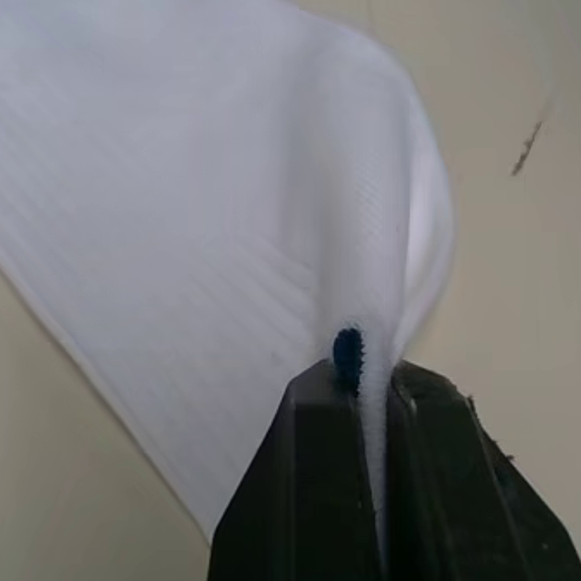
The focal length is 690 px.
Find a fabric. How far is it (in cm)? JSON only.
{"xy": [197, 168], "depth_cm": 12.7}
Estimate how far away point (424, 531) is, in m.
0.062
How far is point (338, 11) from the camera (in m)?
0.154
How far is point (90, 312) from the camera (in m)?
0.117
